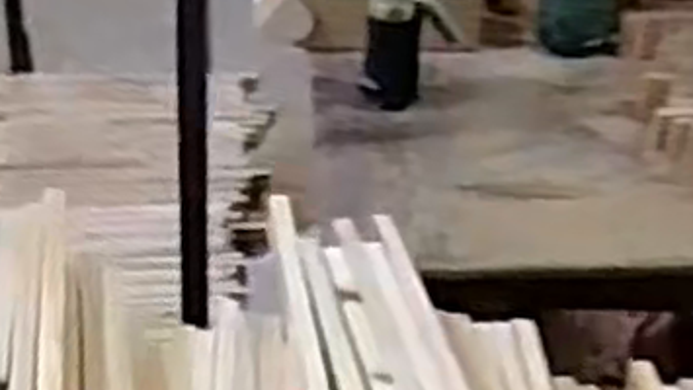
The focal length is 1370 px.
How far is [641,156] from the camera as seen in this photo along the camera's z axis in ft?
5.255

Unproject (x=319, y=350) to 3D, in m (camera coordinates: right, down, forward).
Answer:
(-0.022, 0.127, 1.127)

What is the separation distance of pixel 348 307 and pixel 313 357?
6.6cm

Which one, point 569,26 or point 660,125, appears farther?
point 569,26

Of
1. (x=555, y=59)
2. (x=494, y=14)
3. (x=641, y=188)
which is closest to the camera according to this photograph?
(x=641, y=188)

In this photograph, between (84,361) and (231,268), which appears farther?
(231,268)

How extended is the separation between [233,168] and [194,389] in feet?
4.762

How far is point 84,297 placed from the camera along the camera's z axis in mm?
1177

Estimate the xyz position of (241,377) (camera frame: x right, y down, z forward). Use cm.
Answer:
(-8.8, 15.3, 115.7)

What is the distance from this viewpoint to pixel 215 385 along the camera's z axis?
45.18 inches

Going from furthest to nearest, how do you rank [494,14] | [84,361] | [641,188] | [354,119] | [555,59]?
[494,14]
[555,59]
[354,119]
[641,188]
[84,361]

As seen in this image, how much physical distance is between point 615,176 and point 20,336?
0.728 meters

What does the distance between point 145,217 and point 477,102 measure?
815 millimetres

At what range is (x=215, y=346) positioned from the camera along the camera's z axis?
119.9cm

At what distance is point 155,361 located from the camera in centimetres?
118.1

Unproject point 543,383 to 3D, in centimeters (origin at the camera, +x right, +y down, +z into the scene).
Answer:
(16.8, 16.1, 116.8)

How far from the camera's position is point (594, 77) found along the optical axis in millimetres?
1785

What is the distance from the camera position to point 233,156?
2601 millimetres

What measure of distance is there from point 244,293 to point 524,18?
0.574m

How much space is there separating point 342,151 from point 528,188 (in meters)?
0.232

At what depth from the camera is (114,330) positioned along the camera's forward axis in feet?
3.644

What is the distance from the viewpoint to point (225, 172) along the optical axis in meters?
2.566

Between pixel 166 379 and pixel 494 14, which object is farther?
pixel 494 14
